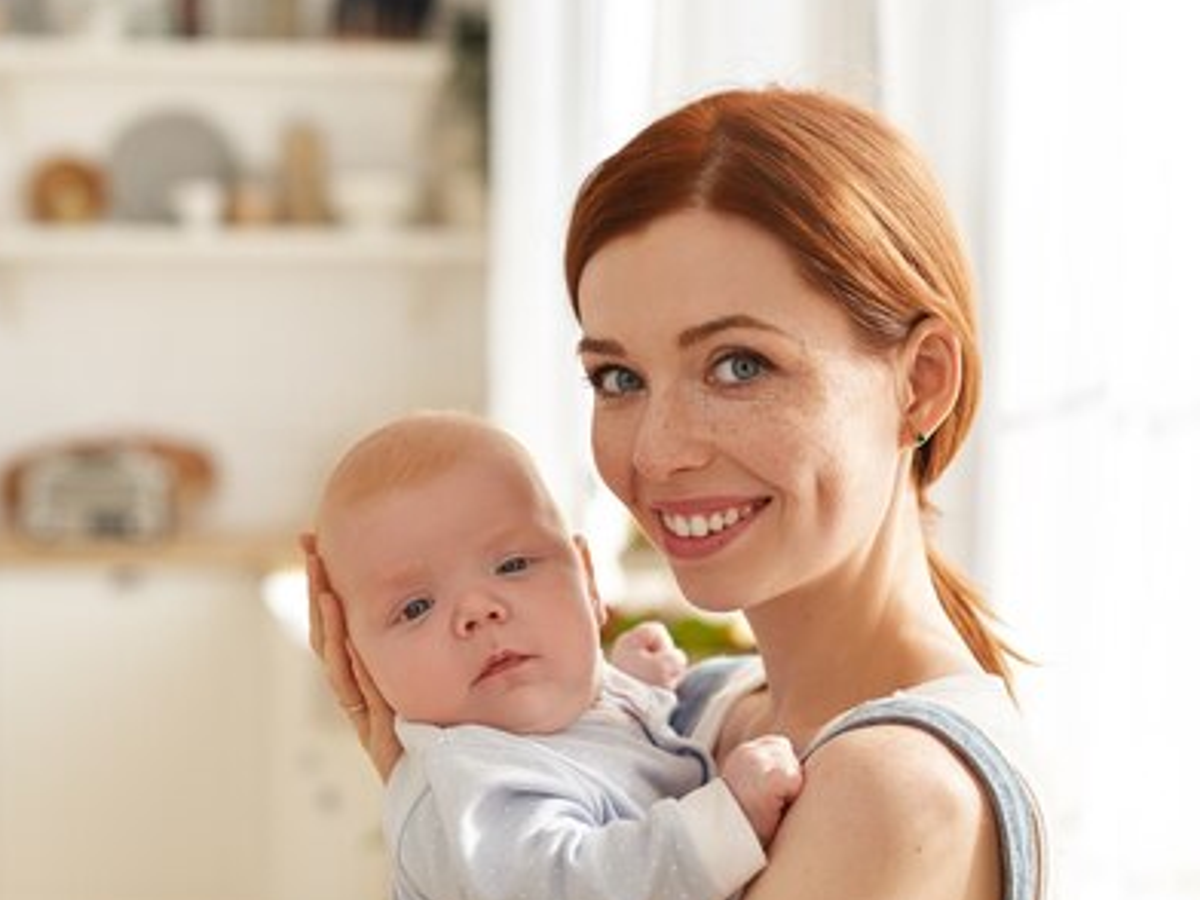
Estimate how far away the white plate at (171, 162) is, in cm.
613.3
